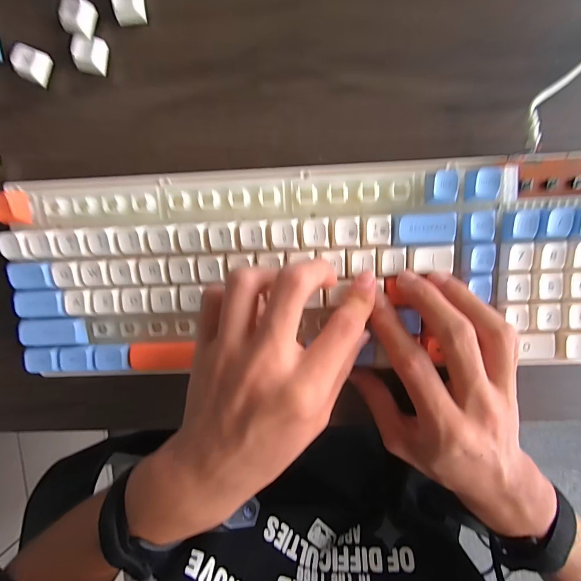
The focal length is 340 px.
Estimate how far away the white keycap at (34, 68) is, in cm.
22.4
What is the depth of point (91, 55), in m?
0.218
